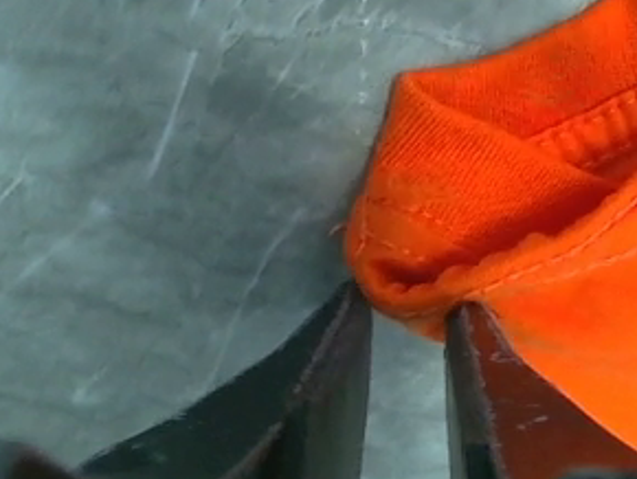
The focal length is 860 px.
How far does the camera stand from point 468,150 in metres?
0.14

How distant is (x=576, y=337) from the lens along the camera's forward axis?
164 millimetres

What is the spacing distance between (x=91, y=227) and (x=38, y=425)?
0.04m

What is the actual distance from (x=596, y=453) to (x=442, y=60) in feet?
0.26

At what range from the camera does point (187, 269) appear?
14.4 centimetres

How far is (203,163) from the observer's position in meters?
0.14

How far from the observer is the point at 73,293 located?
140 mm

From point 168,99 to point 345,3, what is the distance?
30mm

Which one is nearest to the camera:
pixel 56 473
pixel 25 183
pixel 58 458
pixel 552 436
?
pixel 56 473

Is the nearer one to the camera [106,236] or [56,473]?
[56,473]

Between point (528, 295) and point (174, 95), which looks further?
point (528, 295)

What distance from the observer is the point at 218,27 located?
127mm

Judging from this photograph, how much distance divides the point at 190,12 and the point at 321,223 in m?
0.04

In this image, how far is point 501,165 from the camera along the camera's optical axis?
14.4 centimetres

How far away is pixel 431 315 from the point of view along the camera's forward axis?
0.15m

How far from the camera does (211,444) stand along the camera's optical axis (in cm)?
8.3

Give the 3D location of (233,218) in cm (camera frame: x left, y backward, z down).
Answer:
(1.3, -14.2, -0.4)

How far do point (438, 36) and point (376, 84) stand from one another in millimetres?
13

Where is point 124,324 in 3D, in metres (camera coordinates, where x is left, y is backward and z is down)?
(0.031, -0.145, 0.013)

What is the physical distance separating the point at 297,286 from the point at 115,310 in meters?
0.03

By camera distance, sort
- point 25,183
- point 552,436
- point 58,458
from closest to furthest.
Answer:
point 552,436 < point 25,183 < point 58,458

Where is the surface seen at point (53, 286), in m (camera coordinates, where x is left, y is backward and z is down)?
(0.040, -0.138, 0.007)

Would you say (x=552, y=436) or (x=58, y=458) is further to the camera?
(x=58, y=458)
